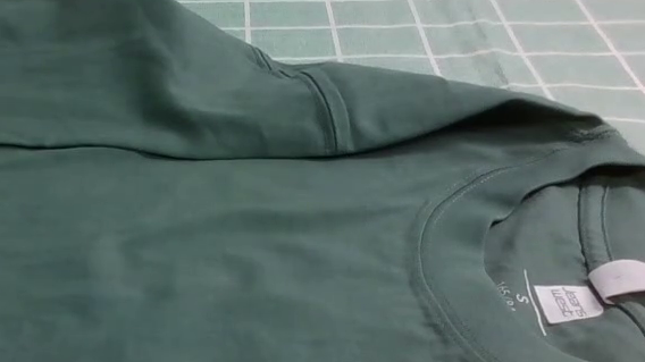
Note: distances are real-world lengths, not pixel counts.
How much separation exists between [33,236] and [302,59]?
20.0cm

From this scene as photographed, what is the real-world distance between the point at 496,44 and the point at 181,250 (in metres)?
0.242

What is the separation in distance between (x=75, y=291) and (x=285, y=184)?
0.109 m

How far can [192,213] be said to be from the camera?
16.52 inches

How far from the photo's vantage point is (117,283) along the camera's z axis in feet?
1.245

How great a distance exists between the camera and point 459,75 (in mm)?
534

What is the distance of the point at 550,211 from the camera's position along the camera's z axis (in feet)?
1.413

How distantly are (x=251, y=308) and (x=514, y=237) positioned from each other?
11.2 cm

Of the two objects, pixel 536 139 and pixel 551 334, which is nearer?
pixel 551 334

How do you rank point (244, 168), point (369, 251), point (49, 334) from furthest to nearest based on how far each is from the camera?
point (244, 168) → point (369, 251) → point (49, 334)

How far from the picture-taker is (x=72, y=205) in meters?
0.419

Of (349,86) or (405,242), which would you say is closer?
(405,242)

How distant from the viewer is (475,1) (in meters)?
0.613

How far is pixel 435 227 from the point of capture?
16.52 inches

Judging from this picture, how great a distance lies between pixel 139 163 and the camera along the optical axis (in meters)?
0.448

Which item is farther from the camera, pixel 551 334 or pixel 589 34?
pixel 589 34

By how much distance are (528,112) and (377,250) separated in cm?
11.2

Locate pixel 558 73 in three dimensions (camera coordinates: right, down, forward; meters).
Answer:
(0.117, -0.054, 0.536)

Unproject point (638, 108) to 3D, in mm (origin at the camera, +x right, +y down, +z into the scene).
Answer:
(147, -34, 507)

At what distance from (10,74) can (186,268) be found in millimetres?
183

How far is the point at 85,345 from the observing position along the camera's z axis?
349 mm

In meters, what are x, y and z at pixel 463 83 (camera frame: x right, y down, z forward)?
(0.064, -0.044, 0.481)

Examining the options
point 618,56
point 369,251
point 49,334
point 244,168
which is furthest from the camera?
point 618,56
